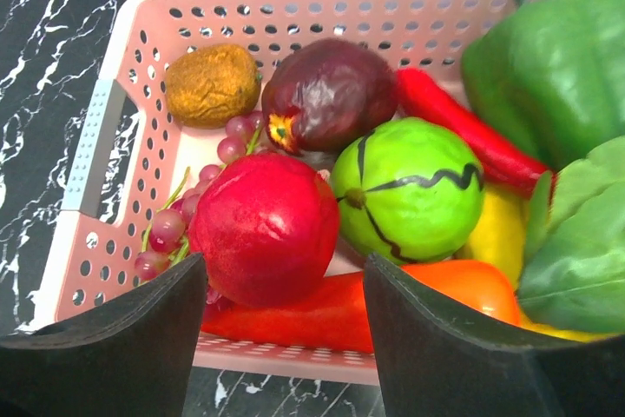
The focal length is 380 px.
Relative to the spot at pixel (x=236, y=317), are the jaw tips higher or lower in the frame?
Higher.
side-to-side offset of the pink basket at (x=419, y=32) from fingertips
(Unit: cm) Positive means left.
-8.1
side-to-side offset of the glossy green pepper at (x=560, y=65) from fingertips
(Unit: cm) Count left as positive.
-12.2
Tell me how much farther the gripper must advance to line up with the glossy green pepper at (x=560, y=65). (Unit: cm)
7.2
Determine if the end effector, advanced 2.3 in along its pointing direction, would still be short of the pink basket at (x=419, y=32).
Yes.
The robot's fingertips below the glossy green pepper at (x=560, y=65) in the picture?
Yes.
